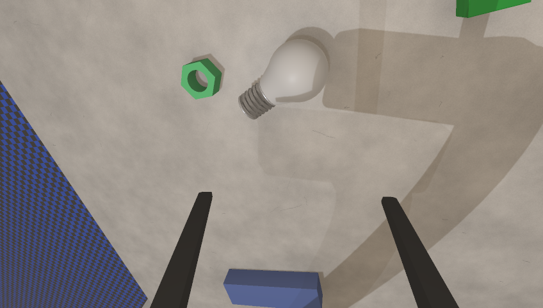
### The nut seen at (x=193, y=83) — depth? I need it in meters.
0.255 m from the camera.

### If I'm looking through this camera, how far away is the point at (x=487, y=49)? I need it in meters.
The depth is 0.199 m.

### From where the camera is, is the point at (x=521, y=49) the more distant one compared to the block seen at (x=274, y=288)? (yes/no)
no

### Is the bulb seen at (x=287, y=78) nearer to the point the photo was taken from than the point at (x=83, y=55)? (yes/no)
yes

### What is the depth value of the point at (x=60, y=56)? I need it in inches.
Looks like 11.1 in.

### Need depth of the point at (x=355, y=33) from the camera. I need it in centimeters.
Maybe 21.3 cm.

